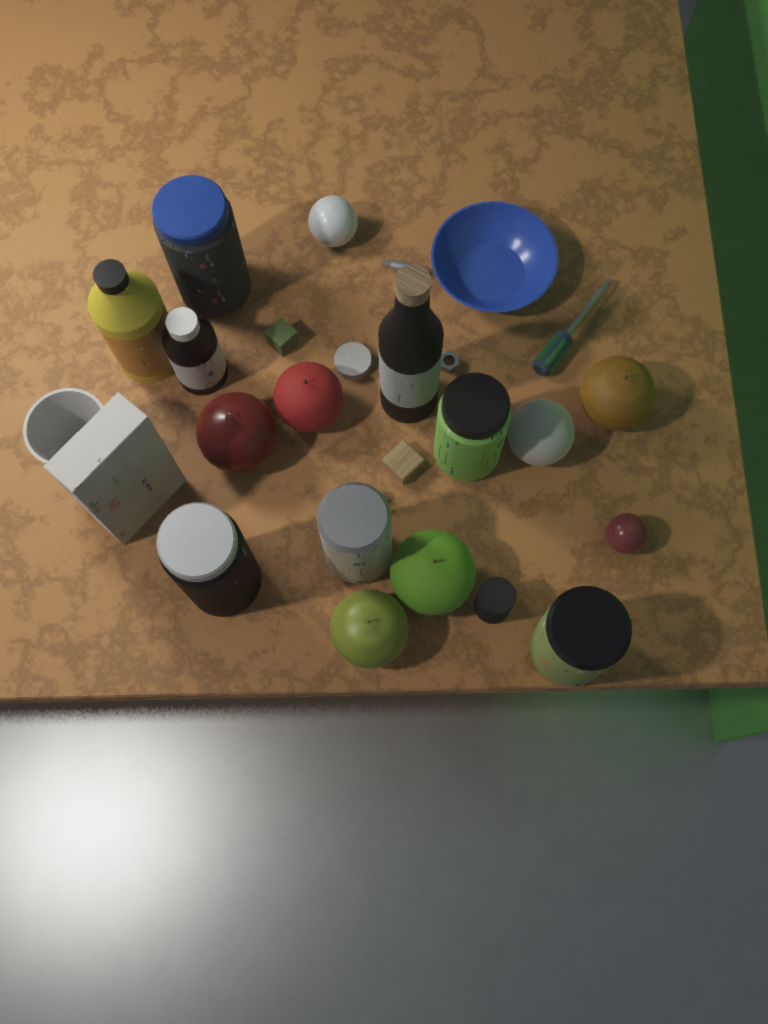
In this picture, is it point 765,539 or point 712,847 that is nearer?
point 765,539

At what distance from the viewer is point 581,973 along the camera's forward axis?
142.1 cm

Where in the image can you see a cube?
(282, 337)

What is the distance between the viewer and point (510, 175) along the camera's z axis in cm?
109.9

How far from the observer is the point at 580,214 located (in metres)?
1.083

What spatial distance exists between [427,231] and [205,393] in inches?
12.07

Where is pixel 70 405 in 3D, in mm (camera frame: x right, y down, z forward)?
(-302, -102, 935)

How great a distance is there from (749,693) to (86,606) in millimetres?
922

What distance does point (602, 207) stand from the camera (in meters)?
1.085

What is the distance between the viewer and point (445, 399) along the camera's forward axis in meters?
0.881

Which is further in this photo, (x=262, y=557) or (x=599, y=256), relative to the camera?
(x=599, y=256)

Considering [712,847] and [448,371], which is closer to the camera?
[448,371]

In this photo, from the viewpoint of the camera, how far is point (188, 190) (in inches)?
36.20

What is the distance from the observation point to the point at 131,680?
36.63 inches

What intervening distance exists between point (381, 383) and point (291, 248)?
22.3cm

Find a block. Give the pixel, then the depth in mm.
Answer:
[403, 462], 978 mm

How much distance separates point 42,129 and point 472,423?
2.124 feet

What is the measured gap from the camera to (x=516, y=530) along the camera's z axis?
0.972m

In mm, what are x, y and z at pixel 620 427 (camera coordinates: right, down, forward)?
(236, -84, 968)
